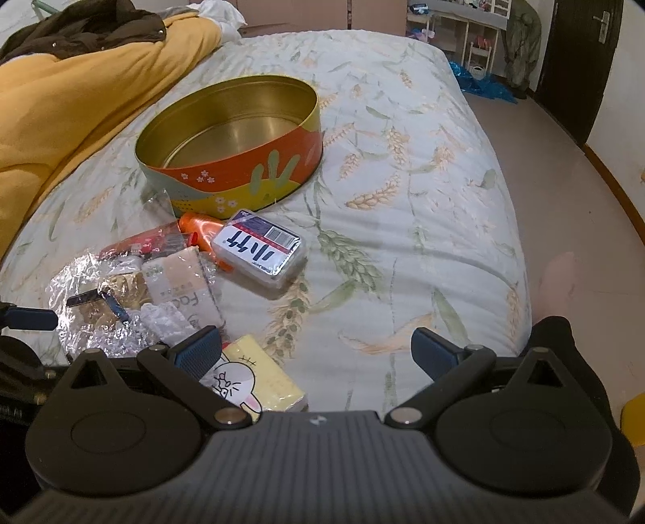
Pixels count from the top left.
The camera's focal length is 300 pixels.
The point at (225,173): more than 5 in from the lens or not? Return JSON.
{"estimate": true}
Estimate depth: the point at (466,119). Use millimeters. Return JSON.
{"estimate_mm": 433}
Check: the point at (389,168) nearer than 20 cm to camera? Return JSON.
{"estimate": false}
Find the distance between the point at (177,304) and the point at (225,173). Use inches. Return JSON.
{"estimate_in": 5.9}
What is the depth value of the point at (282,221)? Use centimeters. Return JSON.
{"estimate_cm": 32.6}
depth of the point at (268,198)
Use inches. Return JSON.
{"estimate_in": 13.5}
